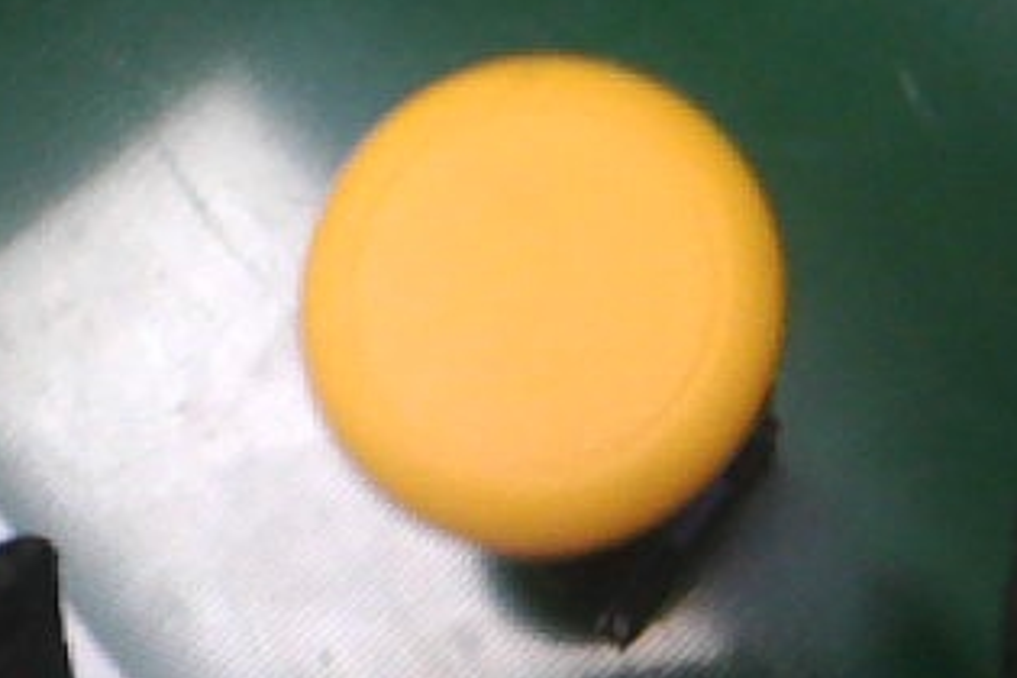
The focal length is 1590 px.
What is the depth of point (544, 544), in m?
0.119
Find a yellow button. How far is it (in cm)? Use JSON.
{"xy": [544, 279], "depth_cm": 12.1}
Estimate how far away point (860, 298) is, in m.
0.197
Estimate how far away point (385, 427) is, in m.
0.119
